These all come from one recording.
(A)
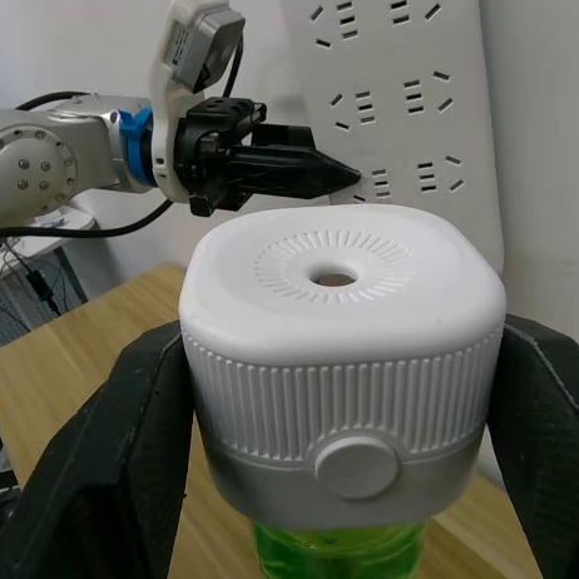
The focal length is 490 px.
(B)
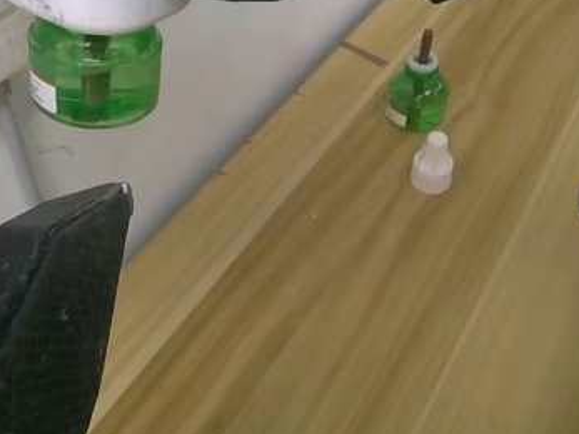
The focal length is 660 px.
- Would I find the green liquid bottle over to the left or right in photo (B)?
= left
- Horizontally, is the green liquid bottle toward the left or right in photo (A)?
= right
